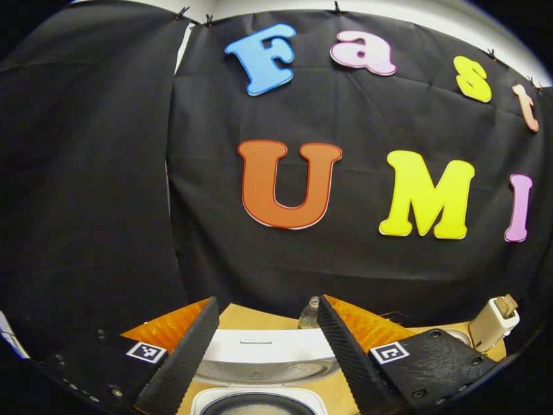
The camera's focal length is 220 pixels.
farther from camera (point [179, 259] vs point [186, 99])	Point [179, 259]
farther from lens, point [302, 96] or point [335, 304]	Point [302, 96]
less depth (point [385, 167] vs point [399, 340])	Point [399, 340]
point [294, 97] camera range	24 in
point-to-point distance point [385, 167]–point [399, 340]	24 in
